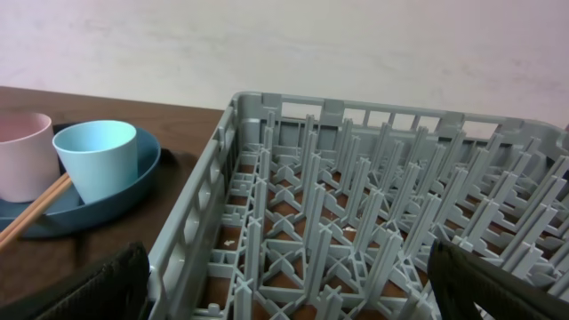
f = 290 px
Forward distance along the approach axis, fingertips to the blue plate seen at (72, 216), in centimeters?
14.7 cm
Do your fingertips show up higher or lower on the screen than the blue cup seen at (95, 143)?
lower
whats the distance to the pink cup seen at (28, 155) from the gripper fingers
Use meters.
0.327 m
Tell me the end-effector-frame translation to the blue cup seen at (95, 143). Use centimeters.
21.5 cm to the left / 4.9 cm down / 23.2 cm forward
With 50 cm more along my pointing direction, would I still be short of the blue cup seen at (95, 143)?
no
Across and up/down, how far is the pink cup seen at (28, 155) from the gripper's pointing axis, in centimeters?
26.0 cm to the left / 4.7 cm down
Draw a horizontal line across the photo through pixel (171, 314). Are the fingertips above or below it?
above
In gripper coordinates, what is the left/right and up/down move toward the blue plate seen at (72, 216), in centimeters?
19.7 cm to the left / 8.9 cm down
